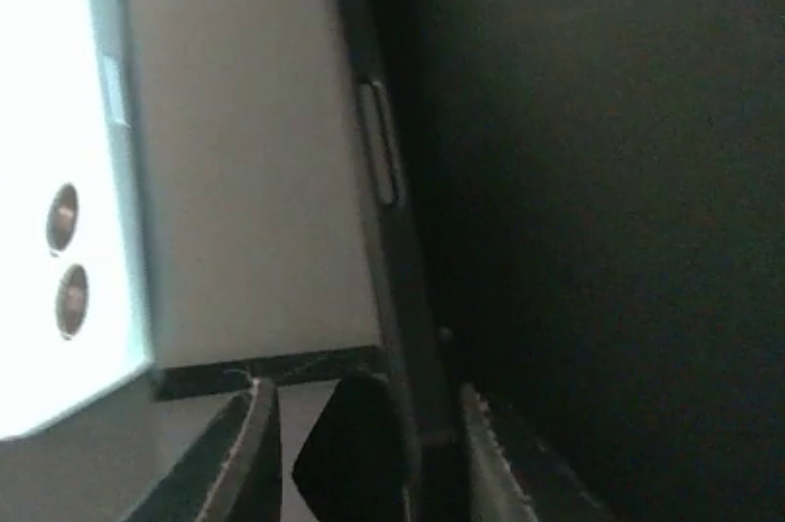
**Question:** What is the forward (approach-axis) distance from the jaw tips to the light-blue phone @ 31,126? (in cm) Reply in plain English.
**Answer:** That'd be 8.8 centimeters.

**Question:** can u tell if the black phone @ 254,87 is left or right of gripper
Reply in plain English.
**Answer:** I'm going with left.

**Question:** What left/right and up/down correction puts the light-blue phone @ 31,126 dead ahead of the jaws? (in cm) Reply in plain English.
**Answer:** Just 7.8 centimeters to the left and 0.5 centimeters up.

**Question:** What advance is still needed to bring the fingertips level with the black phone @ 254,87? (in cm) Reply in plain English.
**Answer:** 3.5 centimeters or so.

